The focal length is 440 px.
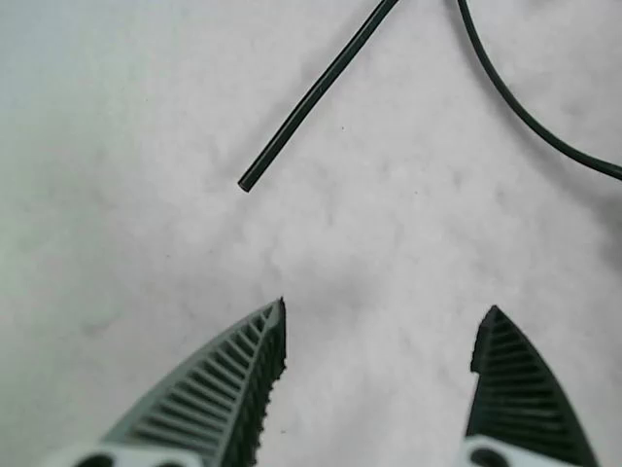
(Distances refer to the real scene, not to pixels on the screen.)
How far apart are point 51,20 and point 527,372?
202 mm

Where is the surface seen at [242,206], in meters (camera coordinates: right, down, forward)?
(-0.021, -0.008, 0.161)

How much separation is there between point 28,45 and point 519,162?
0.629 ft

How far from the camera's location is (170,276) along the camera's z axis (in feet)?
0.53

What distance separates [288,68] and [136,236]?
0.275ft

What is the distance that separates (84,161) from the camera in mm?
169

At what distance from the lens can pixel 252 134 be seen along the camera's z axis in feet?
0.54

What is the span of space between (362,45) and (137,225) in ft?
0.35

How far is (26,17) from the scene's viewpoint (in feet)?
0.58

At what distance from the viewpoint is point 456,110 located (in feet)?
0.51

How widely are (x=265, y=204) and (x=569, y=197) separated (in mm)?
104

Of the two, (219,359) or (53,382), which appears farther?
(53,382)

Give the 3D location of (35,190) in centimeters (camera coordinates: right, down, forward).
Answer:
(-10.2, -1.4, 17.1)

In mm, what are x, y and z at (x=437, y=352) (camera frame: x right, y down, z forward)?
(46, 42, 150)

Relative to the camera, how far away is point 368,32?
0.525ft

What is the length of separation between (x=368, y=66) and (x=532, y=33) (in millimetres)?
58

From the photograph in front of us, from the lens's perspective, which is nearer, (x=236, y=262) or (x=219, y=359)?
(x=219, y=359)

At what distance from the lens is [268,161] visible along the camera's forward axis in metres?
0.16

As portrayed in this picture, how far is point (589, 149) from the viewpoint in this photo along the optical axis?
151 mm

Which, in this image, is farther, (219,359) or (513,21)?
(513,21)

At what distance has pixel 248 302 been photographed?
0.16 meters
